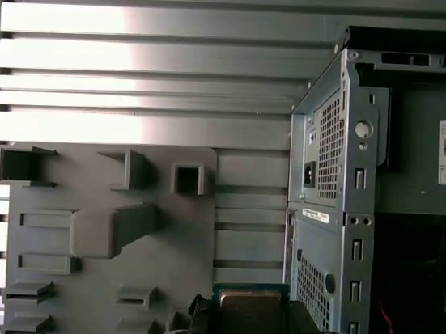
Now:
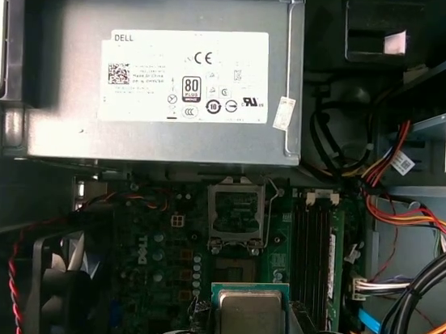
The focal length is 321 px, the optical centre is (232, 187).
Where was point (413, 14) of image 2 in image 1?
out of view
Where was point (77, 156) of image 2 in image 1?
[419, 213]
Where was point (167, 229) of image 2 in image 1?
hidden
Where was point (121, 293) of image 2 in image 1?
hidden
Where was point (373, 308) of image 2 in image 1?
out of view
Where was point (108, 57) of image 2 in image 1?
[444, 134]
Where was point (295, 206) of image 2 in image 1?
out of view
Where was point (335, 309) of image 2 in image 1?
out of view
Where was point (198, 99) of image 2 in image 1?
out of view
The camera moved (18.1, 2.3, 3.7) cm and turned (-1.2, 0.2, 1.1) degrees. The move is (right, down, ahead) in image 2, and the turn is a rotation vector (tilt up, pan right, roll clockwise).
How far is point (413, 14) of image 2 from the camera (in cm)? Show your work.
Match in image 1: out of view, so can't triangulate
Estimated depth ≈ 15.0 cm
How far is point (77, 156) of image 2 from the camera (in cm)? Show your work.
Match in image 1: (419, 213)
Lens distortion: small
Without the rotation = (419, 213) rotated by (1.2, -0.2, -1.1) degrees = (418, 203)
Shift in x = 418 − 77 = 341 px
Pixels from centre = 418 − 232 = 186 px
Depth = (focal length × move right − pixels from centre × move ahead) ÷ shift = (321 × 18.1 − 186 × 3.7) ÷ 341 = (5810.1 − 688.2) ÷ 341 = 5121.9 ÷ 341 = 15.0 cm
